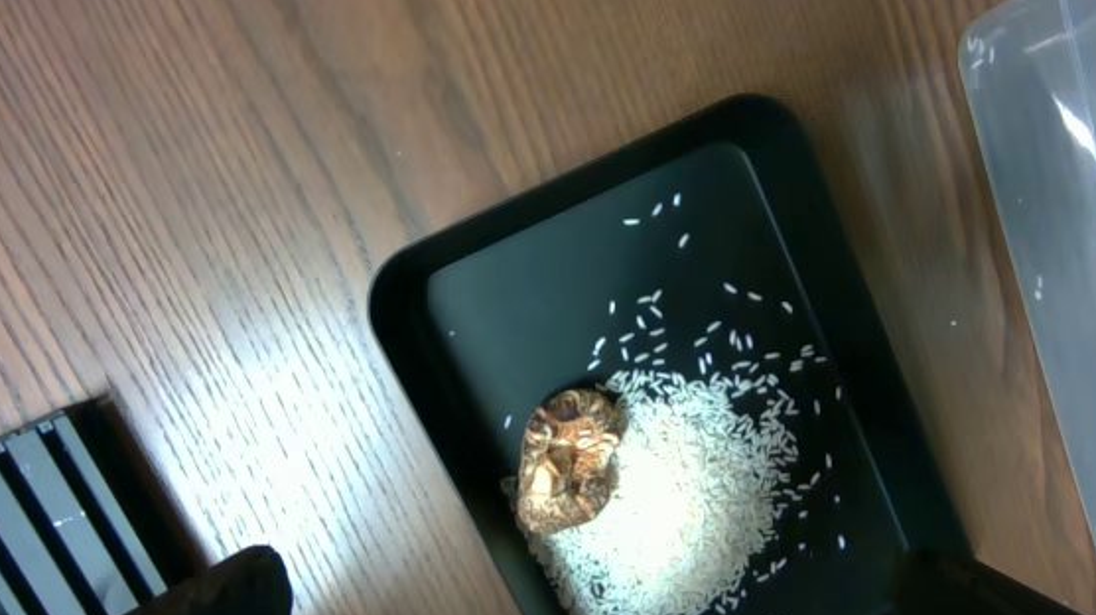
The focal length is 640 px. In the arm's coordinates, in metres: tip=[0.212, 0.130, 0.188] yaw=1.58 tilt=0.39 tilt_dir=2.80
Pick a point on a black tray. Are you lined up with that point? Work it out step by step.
Black tray: pixel (489, 302)
Going straight down, the gripper lands at: (528, 384)
Gap right in the image ≈ -0.018 m
Gap up in the image ≈ 0.037 m
Image right, in the arm's axes = (cos(yaw), sin(yaw)) = (cos(1.58), sin(1.58)) = (-0.009, 1.000)
Image up, in the arm's axes = (-sin(yaw), cos(yaw)) = (-1.000, -0.009)
Move = gap right × image right + gap up × image up = -0.018 × (-0.009, 1.000) + 0.037 × (-1.000, -0.009) = (-0.037, -0.018) m
Goal = tip + move = (0.212, 0.130) + (-0.037, -0.018) = (0.175, 0.112) m
Length of the move = √((-0.037)² + (-0.018)²) = 0.041 m
Lined up (within 0.02 m)? 0.041 ≥ 0.02, so no
